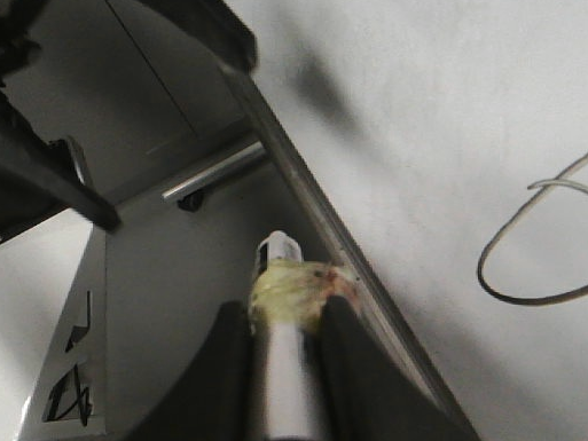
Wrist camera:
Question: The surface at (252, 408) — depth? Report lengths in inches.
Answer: The camera is 3.4in from the surface at (252, 408).

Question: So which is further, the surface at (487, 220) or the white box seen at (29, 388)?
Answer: The white box seen at (29, 388) is deeper.

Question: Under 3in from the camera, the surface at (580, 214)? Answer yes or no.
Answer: No

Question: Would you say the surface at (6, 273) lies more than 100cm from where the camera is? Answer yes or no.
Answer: No

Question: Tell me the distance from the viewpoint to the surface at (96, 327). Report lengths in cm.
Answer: 54.5cm, roughly.

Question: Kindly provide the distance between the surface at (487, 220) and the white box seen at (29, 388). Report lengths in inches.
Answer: approx 17.5in

